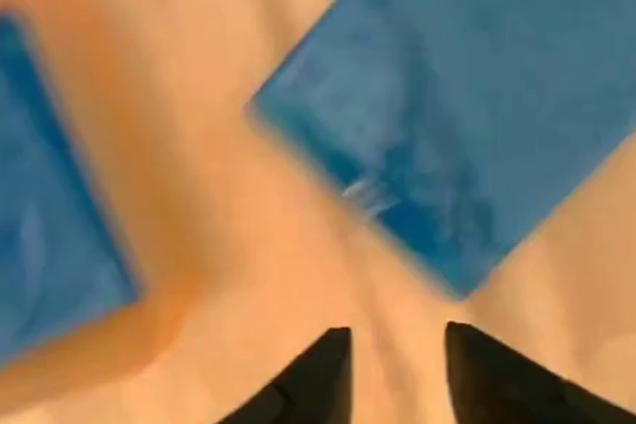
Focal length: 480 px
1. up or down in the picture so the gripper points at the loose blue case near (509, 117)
Up
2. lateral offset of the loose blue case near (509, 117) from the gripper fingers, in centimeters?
5.7 centimeters right
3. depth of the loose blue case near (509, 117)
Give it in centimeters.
20.4 centimeters
